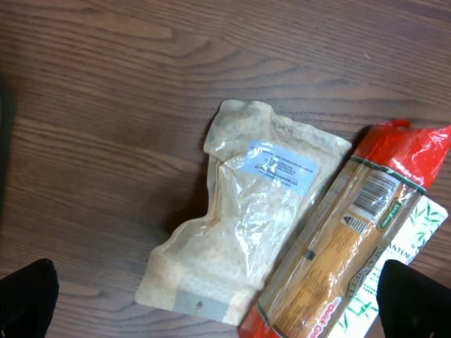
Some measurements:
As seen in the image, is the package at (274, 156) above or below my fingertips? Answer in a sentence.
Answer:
In the image, the package at (274, 156) is above the fingertips.
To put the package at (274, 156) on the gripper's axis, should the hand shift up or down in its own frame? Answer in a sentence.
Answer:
For pointing at the package at (274, 156), the required vertical shift in the tool frame is down.
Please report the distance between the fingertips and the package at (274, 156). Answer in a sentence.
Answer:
The package at (274, 156) sits 20.2 cm from the gripper's fingertips.
